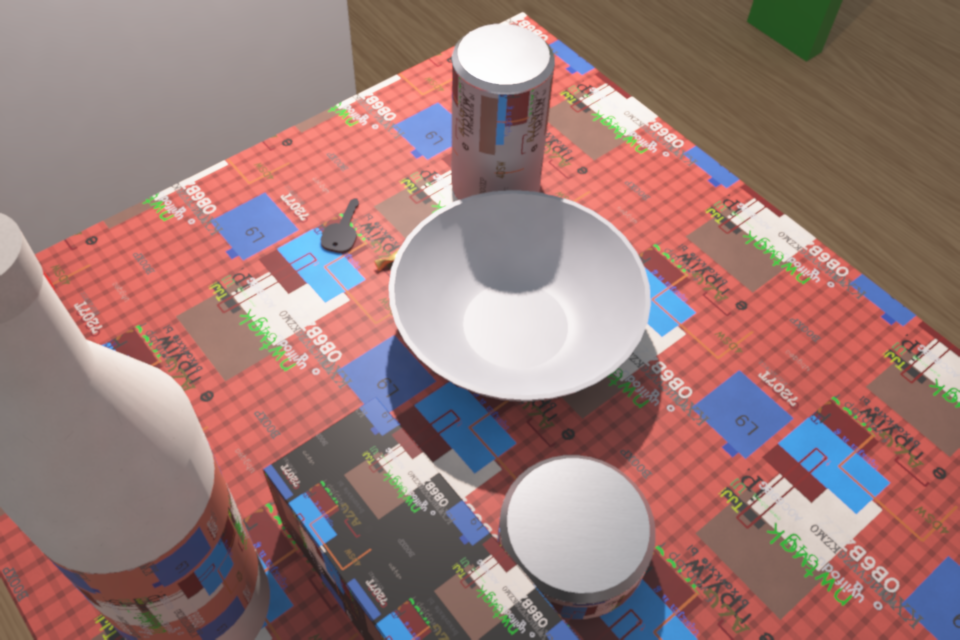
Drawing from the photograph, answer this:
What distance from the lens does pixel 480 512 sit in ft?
1.773

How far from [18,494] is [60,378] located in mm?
59

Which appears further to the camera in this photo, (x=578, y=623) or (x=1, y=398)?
(x=578, y=623)

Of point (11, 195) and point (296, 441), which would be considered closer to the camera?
point (296, 441)

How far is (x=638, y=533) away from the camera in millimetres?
499

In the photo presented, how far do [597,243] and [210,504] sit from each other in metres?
0.329

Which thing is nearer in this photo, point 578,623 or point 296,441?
point 578,623

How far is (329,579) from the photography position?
48.4 centimetres

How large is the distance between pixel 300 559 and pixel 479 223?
249 millimetres

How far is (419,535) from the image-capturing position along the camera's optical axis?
0.456m

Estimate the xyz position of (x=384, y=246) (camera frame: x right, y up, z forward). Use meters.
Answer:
(-0.067, 0.052, 0.654)

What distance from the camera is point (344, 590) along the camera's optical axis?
457 millimetres

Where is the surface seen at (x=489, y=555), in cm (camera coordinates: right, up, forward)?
(0.5, -11.5, 45.1)

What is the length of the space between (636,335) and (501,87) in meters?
0.174

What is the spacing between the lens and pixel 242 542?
1.439ft

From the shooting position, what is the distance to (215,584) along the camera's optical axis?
41.8 cm

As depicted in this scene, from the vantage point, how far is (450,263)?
0.625 m
